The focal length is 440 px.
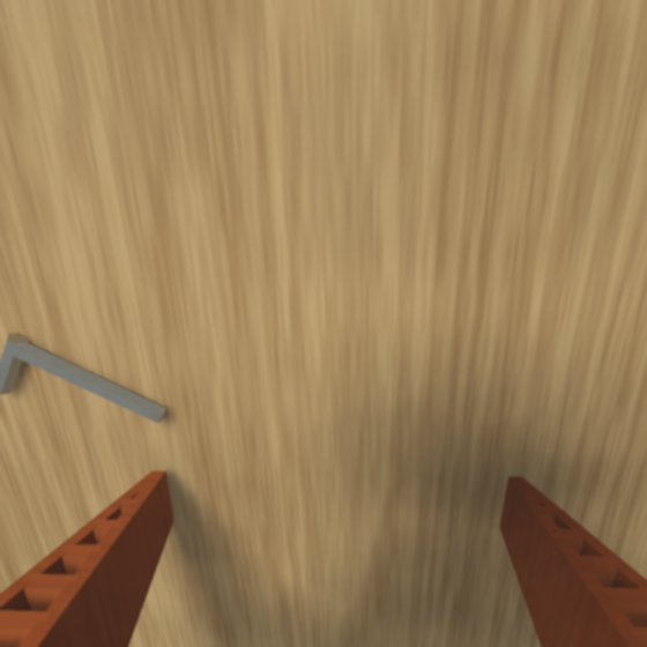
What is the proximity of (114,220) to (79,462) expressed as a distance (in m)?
0.070

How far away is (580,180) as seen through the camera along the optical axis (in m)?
0.092

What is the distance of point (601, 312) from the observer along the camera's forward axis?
102 millimetres

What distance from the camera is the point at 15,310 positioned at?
0.351ft

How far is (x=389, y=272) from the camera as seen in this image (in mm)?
101

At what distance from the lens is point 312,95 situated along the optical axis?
0.289 ft

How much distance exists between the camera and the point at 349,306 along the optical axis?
0.104 metres

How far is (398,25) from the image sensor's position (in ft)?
0.274

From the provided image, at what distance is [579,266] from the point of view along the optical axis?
0.099 m

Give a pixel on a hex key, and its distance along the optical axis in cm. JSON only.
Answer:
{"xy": [72, 373], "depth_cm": 10.8}

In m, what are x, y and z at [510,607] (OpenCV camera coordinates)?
(0.058, 0.089, 0.138)

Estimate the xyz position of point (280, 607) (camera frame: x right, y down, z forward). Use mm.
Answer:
(-14, 91, 141)
